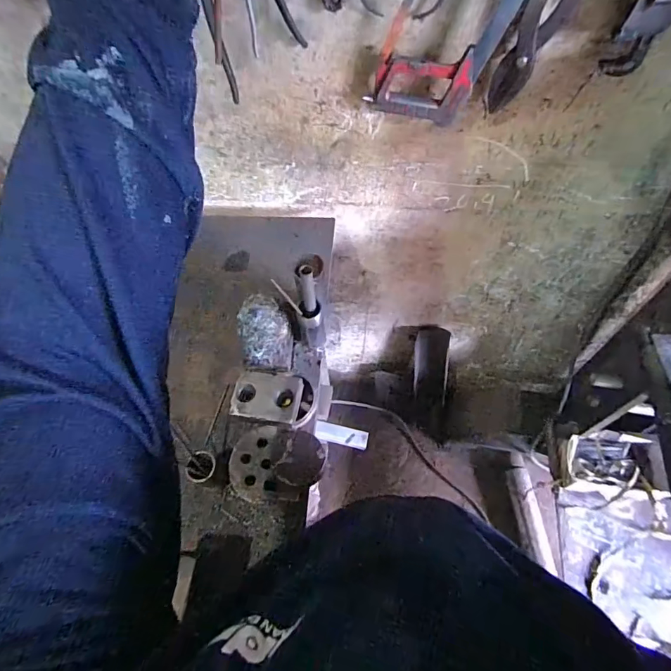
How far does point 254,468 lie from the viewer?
0.597 meters

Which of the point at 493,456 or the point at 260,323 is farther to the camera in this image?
the point at 493,456

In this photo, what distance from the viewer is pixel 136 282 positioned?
9.37 inches

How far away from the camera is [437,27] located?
605mm

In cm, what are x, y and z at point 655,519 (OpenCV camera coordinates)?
(73.1, 42.0, 97.5)

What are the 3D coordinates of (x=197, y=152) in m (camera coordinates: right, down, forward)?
(-0.264, -0.352, 0.822)

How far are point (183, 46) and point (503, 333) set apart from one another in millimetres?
1173

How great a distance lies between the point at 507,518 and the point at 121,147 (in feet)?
4.922

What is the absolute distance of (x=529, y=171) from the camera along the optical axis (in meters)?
0.790

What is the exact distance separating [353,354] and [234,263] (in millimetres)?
696

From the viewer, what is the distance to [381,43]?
622 millimetres

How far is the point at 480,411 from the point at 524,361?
0.784ft

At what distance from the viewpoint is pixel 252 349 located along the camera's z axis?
67.3cm

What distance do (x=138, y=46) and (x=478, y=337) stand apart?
120.8 centimetres

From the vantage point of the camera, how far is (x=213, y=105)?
2.465 ft

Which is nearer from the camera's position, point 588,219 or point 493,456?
point 588,219

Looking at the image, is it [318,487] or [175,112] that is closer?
[175,112]

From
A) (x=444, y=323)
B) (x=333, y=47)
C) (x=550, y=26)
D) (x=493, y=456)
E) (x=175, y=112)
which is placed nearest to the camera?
(x=175, y=112)

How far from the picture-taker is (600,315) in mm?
1134

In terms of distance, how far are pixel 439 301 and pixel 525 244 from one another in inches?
10.84

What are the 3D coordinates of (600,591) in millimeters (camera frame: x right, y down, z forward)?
(595, 574, 960)

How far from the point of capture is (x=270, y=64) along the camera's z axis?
2.204 feet

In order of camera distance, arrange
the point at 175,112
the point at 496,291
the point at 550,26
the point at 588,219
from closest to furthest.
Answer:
the point at 175,112 < the point at 550,26 < the point at 588,219 < the point at 496,291
